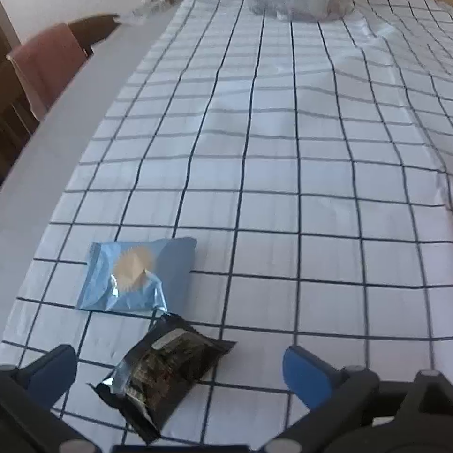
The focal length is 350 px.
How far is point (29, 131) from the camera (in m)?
0.68
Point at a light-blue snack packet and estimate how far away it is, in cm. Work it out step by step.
Location: (133, 276)
Endpoints: (135, 310), (138, 242)
Apparent size = √((138 - 135)² + (310 - 242)²) = 68 px
Physical size ≈ 4.9 cm
Distance from the camera = focal length · physical size / apparent size = 350 · 4.9 / 68 = 25.2 cm
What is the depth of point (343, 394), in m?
0.07
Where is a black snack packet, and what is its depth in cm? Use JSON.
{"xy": [159, 370], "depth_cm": 18.7}
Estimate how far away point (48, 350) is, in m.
0.24
